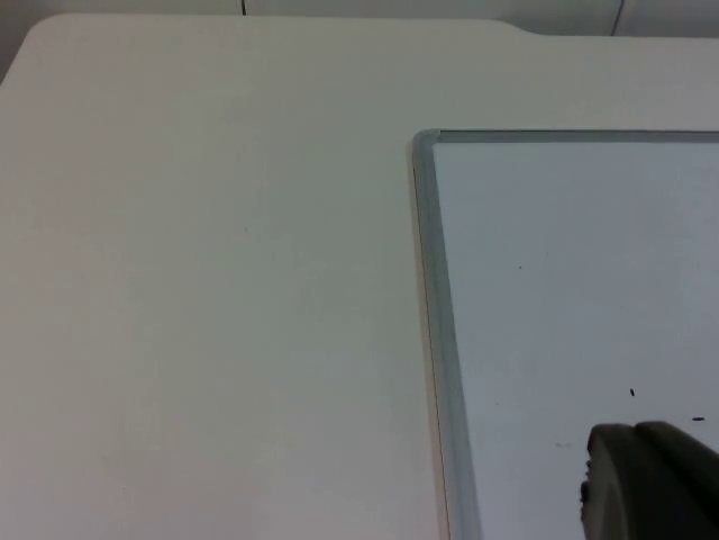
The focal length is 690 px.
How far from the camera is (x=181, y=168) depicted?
562 millimetres

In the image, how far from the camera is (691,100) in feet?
2.136

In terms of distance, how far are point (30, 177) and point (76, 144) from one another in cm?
4.9

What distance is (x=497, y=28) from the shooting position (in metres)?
0.725

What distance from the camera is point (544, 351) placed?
456 mm

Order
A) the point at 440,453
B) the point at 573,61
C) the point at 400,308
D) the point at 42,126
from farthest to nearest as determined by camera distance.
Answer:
the point at 573,61 → the point at 42,126 → the point at 400,308 → the point at 440,453

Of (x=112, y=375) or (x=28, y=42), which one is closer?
(x=112, y=375)

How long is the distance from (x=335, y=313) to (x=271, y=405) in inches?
3.21

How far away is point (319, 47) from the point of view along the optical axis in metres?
0.689

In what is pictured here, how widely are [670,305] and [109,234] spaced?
1.328ft

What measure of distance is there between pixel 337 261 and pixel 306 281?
0.098ft

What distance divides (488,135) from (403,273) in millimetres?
180

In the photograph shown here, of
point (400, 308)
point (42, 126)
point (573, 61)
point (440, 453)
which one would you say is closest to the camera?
point (440, 453)

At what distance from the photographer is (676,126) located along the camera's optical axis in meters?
0.625

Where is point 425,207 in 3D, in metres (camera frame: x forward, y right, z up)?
(0.541, 0.048, 0.059)

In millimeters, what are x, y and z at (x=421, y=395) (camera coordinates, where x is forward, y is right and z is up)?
(432, 36, -71)

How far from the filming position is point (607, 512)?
4.23 inches

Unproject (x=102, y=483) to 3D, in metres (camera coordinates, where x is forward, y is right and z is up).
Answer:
(0.386, -0.145, -0.111)

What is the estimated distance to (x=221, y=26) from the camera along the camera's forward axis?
0.708 metres

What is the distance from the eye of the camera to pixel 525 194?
556 mm

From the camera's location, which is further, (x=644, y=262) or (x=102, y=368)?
(x=644, y=262)

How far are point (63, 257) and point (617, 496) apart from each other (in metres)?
0.468
